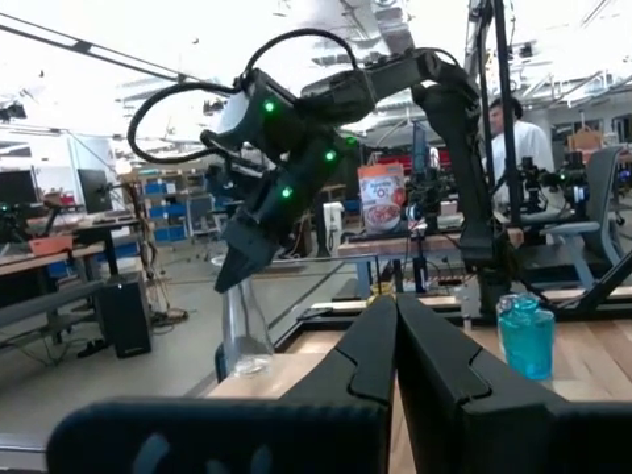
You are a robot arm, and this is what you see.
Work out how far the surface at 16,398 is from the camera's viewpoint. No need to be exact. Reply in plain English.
The photo places the surface at 16,398 at a depth of 2.9 m.

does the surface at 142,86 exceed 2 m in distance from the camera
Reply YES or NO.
YES

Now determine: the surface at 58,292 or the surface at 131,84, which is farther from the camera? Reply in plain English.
Of the surface at 58,292 and the surface at 131,84, the camera is farther from the surface at 131,84.

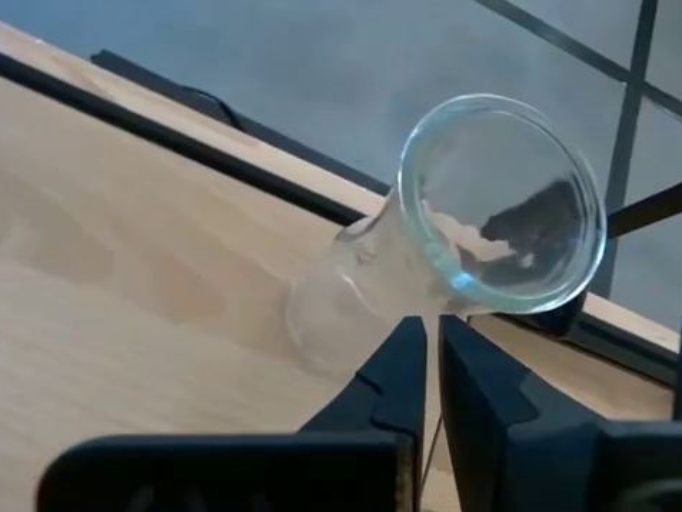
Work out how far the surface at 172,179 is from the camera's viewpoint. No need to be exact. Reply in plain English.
The photo places the surface at 172,179 at a depth of 0.2 m.

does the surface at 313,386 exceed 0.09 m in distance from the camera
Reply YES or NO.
YES

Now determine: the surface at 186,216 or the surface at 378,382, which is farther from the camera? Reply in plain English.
Of the surface at 186,216 and the surface at 378,382, the camera is farther from the surface at 186,216.

